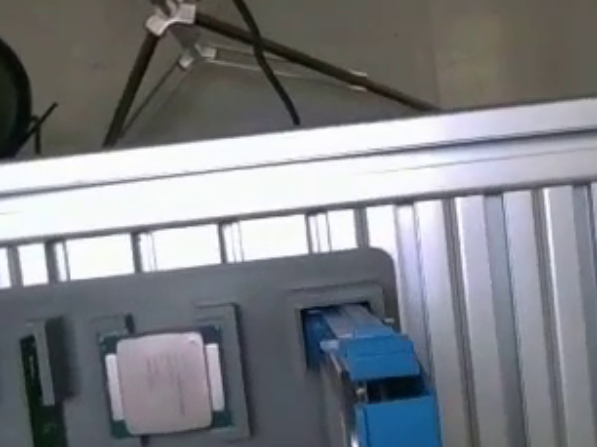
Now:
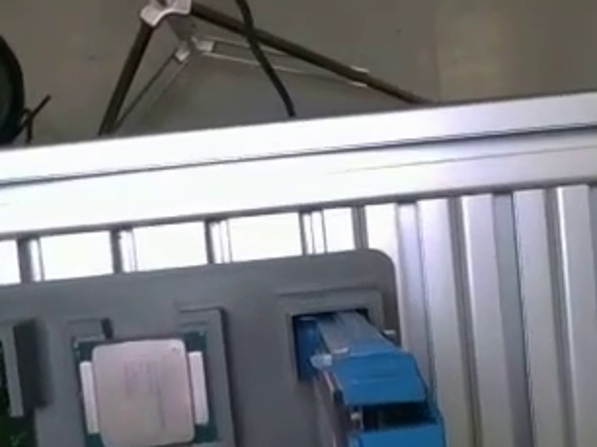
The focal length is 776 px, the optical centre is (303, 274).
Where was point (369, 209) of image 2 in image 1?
[370, 211]
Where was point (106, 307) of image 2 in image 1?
[128, 304]
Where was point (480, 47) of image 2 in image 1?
[476, 50]
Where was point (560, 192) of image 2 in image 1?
[547, 192]
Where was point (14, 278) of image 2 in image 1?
[42, 278]
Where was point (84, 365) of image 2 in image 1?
[110, 358]
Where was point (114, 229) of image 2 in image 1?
[134, 232]
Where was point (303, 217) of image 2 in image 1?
[309, 219]
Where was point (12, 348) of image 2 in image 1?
[44, 343]
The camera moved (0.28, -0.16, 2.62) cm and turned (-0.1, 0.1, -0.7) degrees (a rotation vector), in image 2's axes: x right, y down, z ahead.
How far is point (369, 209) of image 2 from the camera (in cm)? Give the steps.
In image 1: (370, 211)
Lens distortion: small
With the camera's turn undone = (370, 211) rotated by (0.1, -0.1, 0.7) degrees = (369, 210)
Parallax in y = 210 − 209 = 1 px, too small to triangulate
Depth by eye ≈ 32.3 cm
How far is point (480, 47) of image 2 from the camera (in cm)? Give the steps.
In image 1: (476, 50)
Lens distortion: small
With the camera's turn undone = (476, 50) rotated by (0.1, -0.1, 0.7) degrees = (477, 51)
Parallax in y = 51 − 47 = 4 px, too small to triangulate
Depth by eye ≈ 110.5 cm
